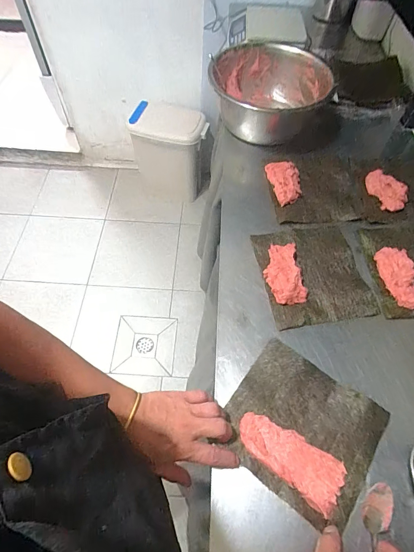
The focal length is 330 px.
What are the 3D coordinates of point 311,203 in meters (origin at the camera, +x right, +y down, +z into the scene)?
(0.222, -0.154, 0.700)

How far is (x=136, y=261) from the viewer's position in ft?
5.254

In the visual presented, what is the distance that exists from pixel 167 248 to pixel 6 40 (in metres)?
1.544

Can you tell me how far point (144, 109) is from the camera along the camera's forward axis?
1503 mm

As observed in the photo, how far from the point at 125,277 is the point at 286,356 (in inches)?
44.93

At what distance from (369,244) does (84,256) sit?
1.373 metres

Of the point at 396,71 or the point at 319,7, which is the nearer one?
the point at 396,71

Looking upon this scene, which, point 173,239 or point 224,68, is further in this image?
point 173,239

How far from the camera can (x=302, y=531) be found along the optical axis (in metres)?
0.409

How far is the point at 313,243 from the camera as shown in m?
0.644

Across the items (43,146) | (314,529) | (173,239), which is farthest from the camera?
(43,146)

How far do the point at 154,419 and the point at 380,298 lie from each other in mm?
432

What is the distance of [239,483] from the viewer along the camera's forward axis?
0.435 meters

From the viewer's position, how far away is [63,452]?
21.6 centimetres

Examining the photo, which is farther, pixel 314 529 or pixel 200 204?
pixel 200 204

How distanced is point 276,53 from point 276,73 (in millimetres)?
45

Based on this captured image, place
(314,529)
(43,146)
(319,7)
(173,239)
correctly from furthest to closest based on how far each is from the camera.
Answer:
(43,146)
(173,239)
(319,7)
(314,529)

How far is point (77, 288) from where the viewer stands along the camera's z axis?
1472mm

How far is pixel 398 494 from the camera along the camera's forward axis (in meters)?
0.435

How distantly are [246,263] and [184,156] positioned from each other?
1.212 meters

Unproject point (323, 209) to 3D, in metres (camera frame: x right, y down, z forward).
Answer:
(0.247, -0.141, 0.694)

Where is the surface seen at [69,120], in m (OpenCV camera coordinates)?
(-0.757, -0.856, 1.805)

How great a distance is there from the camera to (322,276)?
60.6 centimetres
